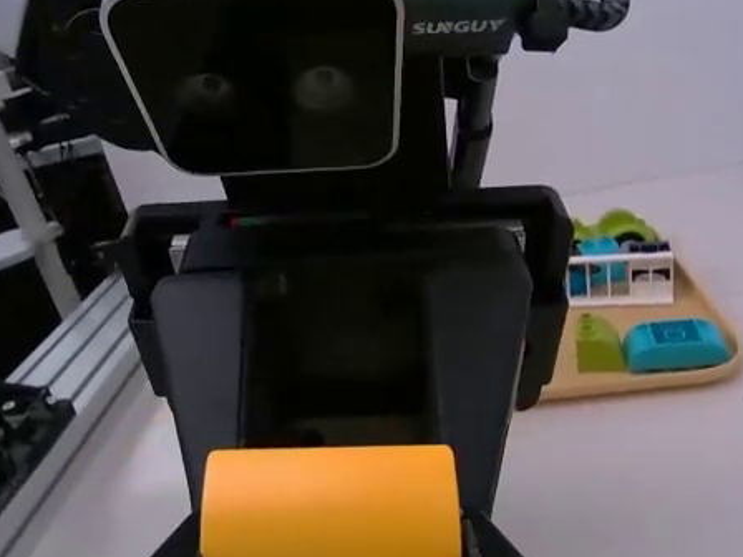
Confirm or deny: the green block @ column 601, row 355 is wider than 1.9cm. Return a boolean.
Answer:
true
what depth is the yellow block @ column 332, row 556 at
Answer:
around 7.8cm
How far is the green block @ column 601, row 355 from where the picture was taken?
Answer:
around 45.9cm
